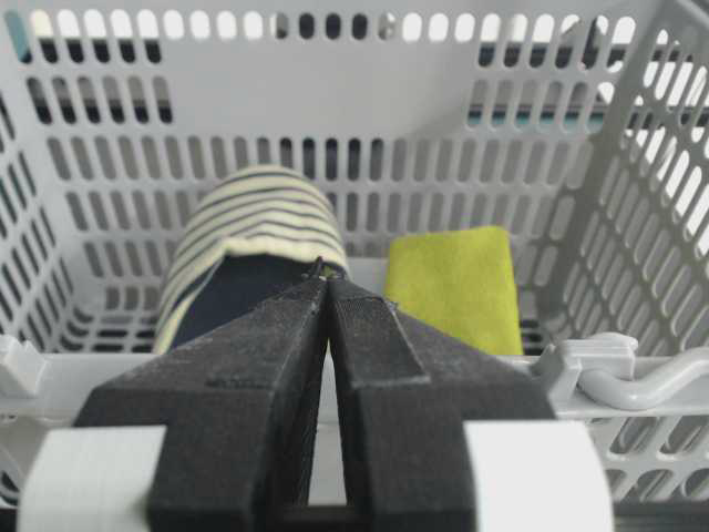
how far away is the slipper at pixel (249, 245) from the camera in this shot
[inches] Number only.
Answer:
15.9
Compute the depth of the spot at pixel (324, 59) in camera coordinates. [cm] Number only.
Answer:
45.0
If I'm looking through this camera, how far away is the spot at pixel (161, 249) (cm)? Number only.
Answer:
54.5
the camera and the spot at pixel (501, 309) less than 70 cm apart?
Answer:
Yes.
